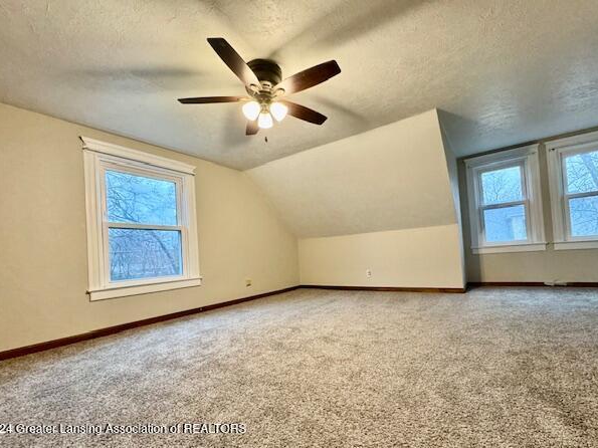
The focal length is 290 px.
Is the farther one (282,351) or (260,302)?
(260,302)

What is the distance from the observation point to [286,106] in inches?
86.5

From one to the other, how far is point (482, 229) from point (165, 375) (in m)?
4.80

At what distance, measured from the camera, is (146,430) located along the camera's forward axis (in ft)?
4.15

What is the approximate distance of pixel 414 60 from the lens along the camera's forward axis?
7.13 feet

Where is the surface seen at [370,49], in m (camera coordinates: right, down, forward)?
(0.51, -1.24, 2.03)

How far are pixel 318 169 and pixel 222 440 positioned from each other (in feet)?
11.5

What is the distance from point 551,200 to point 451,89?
2791 millimetres

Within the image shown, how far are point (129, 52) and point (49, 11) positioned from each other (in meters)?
0.42

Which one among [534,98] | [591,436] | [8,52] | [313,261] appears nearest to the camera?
[591,436]

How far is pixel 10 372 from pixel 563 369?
3.56 m

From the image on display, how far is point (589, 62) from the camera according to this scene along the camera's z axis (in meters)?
2.32

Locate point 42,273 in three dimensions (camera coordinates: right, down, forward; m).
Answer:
(-2.29, 0.45, 2.58)

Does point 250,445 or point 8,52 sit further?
point 8,52

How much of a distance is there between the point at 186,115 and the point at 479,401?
3.10m

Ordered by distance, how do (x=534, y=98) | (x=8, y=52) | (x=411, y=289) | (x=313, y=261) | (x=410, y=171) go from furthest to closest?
(x=313, y=261) → (x=411, y=289) → (x=410, y=171) → (x=534, y=98) → (x=8, y=52)

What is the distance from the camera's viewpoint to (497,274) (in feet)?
14.6

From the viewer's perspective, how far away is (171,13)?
1.66 m

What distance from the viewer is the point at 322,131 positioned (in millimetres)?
3361

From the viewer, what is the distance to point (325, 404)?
1.37 meters

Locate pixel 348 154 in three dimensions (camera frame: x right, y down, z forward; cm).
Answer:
(66, -94, 382)

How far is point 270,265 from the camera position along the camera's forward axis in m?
5.01

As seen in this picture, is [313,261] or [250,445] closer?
[250,445]
